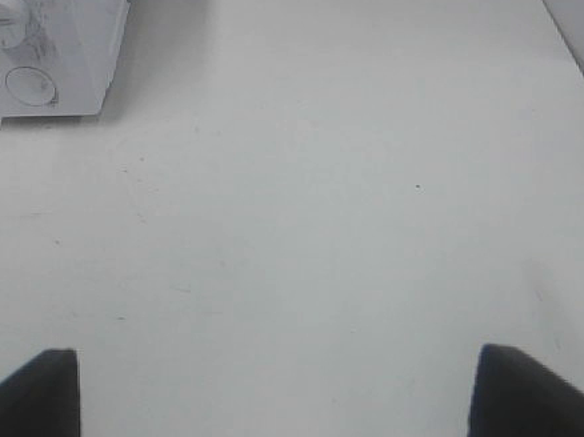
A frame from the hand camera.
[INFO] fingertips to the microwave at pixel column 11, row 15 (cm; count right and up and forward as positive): -16, 4, 36
